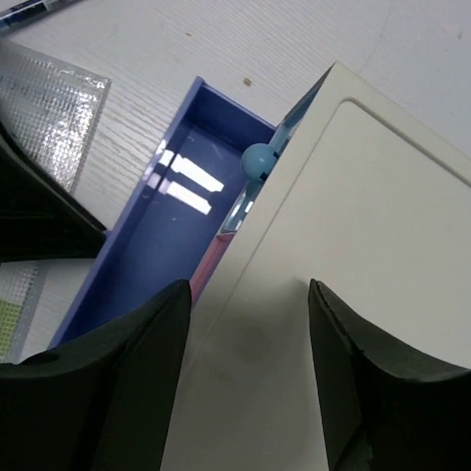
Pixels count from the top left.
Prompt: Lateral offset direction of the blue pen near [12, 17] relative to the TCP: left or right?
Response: left

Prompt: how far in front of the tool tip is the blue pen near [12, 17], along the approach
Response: approximately 0.201 m

